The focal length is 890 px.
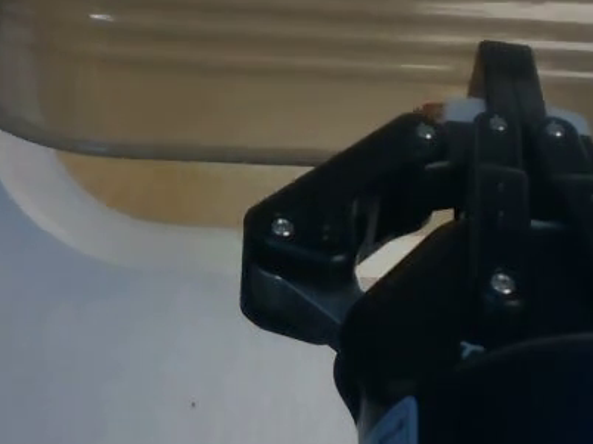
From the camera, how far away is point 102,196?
1.278ft

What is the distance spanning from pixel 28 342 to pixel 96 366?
0.135ft

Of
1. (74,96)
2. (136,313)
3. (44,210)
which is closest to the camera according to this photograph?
(74,96)

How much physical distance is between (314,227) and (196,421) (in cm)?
42.2

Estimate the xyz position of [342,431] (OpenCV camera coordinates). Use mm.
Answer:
(29, 131, 560)

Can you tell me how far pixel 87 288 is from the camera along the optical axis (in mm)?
542

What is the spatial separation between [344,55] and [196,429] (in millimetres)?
353

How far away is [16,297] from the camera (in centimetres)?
54.3

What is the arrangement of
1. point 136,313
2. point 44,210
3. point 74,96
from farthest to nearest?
1. point 136,313
2. point 44,210
3. point 74,96

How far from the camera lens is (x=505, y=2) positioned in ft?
0.83

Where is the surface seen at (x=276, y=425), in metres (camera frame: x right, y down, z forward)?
(-0.012, 0.126, 0.559)

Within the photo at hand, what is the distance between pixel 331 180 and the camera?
16.7 centimetres

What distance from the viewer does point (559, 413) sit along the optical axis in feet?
0.37

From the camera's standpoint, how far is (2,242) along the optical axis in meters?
0.54

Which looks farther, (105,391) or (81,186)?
(105,391)

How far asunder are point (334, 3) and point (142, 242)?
0.16 meters

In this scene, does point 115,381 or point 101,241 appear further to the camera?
point 115,381

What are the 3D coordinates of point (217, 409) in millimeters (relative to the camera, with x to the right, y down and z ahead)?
(-48, 115, 556)

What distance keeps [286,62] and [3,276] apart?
333 mm

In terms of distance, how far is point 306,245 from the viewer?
155mm

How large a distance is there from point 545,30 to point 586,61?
0.053ft

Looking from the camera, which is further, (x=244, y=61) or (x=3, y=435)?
(x=3, y=435)

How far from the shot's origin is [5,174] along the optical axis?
1.230 feet
